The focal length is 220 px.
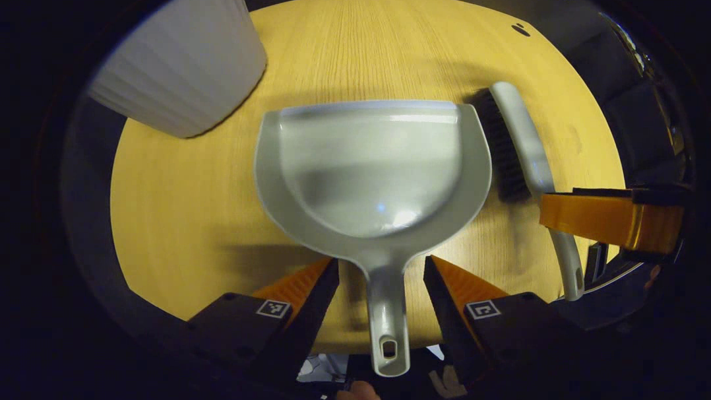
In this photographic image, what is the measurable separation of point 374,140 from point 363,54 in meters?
0.130

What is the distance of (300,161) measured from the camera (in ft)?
0.540

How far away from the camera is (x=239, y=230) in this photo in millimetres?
178

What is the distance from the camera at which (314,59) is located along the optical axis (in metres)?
0.183

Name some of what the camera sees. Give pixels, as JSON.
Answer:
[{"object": "broom", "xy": [524, 146]}]

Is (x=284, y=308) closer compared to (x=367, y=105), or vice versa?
(x=284, y=308)

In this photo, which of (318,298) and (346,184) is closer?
(318,298)

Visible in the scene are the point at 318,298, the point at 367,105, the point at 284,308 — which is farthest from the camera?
the point at 367,105

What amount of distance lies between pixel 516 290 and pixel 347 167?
0.224 metres

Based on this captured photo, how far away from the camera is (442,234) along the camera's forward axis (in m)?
0.138

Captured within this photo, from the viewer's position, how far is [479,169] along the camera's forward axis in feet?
0.463

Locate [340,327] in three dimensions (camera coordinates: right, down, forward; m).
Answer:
(-0.018, 0.136, 0.164)

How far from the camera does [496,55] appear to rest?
174mm

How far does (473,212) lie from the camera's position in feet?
0.437

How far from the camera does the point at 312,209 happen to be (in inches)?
6.42

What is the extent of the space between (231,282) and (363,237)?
0.504 feet

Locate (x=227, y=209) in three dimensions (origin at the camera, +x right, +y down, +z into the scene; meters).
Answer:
(-0.127, 0.012, 0.181)
